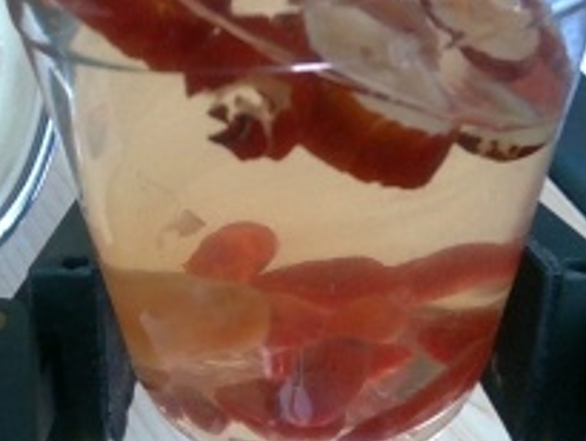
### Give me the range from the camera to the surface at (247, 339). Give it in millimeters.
73 mm

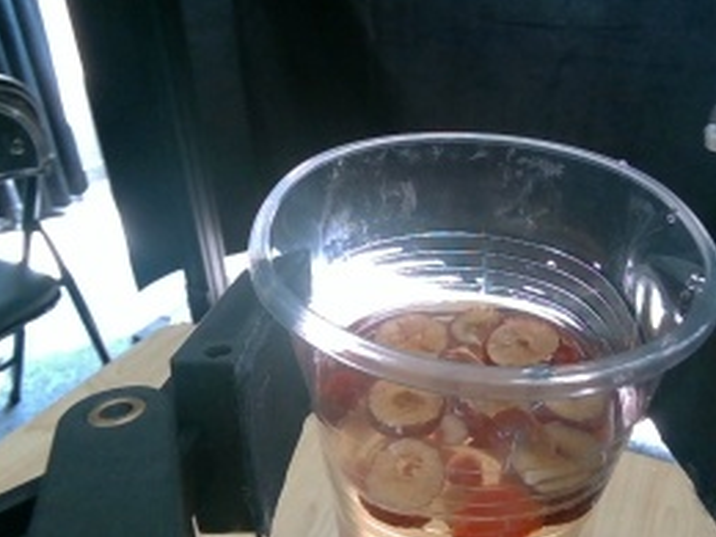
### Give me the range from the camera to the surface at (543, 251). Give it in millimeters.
127 mm

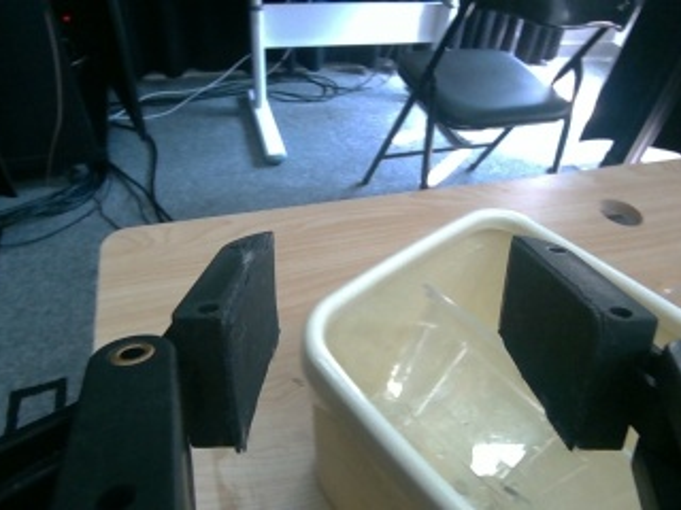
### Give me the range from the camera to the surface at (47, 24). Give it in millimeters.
1066 mm

